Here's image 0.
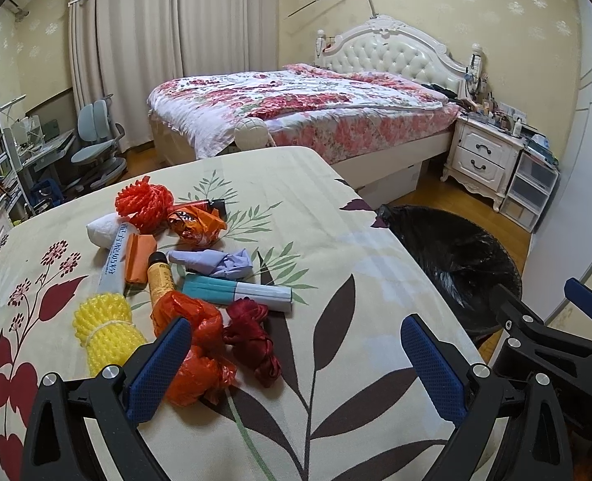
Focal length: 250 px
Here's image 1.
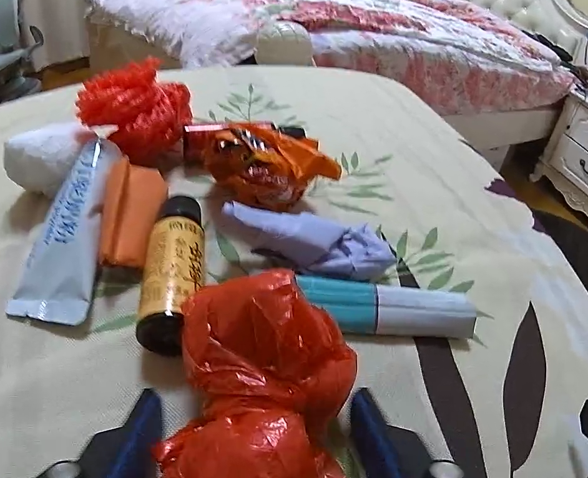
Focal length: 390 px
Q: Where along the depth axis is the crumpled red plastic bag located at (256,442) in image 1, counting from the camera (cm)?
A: 7.9 centimetres
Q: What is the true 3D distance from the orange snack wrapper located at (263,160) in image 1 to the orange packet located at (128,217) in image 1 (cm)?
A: 6.3 centimetres
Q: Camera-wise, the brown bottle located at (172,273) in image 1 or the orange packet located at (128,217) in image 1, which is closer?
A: the brown bottle
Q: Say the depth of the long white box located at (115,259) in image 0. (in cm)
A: 20.3 centimetres
